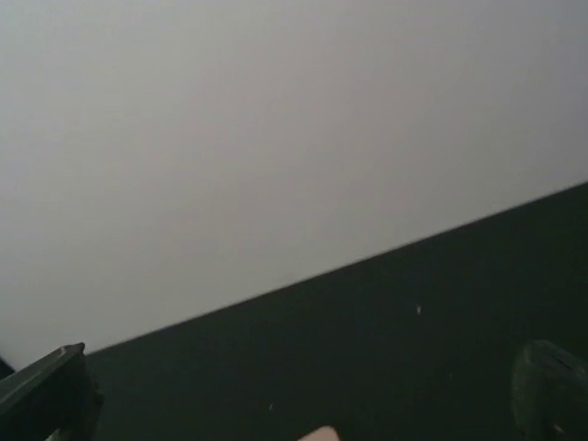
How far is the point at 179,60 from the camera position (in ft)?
1.985

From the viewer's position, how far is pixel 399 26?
1.851 ft

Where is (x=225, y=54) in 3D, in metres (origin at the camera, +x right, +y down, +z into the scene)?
(-0.087, -0.212, 0.597)

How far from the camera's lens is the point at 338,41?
580mm

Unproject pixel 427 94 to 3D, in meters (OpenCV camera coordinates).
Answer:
(0.173, -0.164, 0.610)

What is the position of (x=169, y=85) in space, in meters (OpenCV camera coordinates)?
(-0.166, -0.180, 0.626)

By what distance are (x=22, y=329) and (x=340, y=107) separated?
2.502 ft

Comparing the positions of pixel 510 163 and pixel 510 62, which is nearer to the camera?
pixel 510 62

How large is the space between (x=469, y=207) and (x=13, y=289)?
2.651 feet

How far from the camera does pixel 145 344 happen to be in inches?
33.61

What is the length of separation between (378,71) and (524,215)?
0.943ft

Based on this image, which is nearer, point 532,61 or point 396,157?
point 532,61

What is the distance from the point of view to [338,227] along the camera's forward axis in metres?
0.743

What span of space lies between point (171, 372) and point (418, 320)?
39.7 cm

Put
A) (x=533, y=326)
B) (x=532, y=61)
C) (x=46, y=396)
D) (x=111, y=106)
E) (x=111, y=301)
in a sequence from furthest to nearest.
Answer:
1. (x=111, y=301)
2. (x=111, y=106)
3. (x=532, y=61)
4. (x=533, y=326)
5. (x=46, y=396)

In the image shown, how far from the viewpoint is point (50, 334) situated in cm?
93.7

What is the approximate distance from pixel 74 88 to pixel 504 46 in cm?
56.1

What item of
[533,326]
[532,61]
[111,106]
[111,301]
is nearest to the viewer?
[533,326]

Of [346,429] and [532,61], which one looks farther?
[532,61]

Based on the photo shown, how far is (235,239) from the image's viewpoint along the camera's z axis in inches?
30.30

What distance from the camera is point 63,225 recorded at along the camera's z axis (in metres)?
0.776

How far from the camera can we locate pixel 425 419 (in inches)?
19.56
